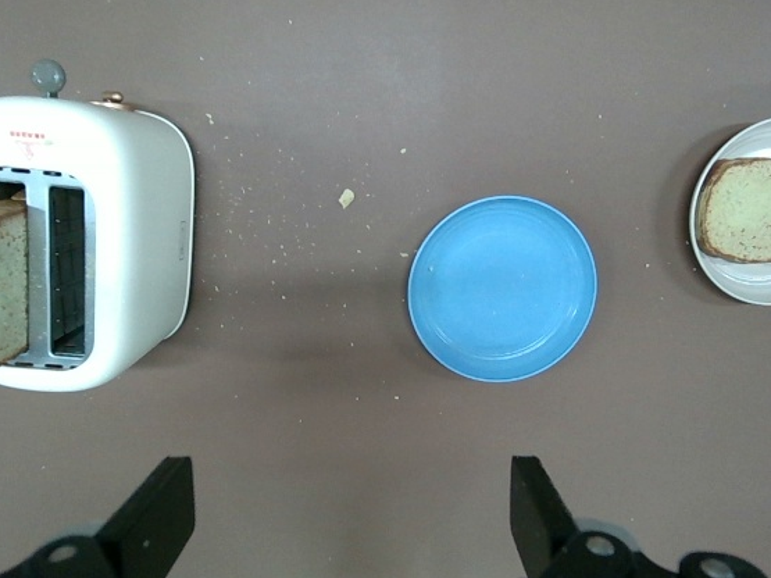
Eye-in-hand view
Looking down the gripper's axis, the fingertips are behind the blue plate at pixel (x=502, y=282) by 413 millimeters.
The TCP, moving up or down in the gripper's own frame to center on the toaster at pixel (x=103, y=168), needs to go 111 millimeters up.
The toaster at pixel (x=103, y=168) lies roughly 321 millimeters from the fingertips.
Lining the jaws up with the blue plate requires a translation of 131 millimeters right and 6 millimeters up.
